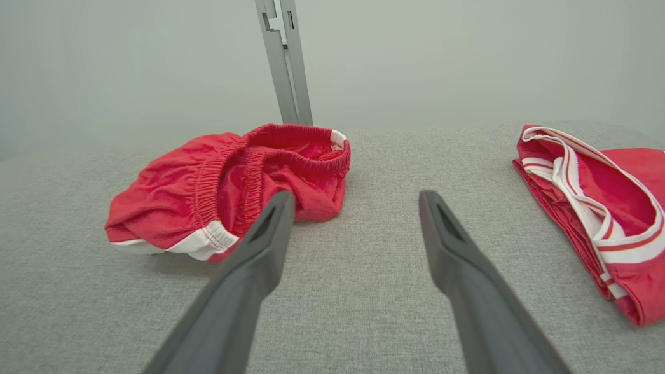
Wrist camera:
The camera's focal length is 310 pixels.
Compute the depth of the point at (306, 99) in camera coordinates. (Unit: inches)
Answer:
29.5 in.
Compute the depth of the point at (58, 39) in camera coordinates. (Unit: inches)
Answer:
28.2 in.
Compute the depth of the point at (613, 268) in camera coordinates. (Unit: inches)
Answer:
7.4 in.
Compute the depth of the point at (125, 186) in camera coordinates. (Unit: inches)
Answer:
14.8 in.
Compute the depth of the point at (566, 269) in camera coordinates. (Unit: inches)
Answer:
8.7 in.
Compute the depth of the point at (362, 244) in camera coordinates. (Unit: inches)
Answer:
10.2 in.
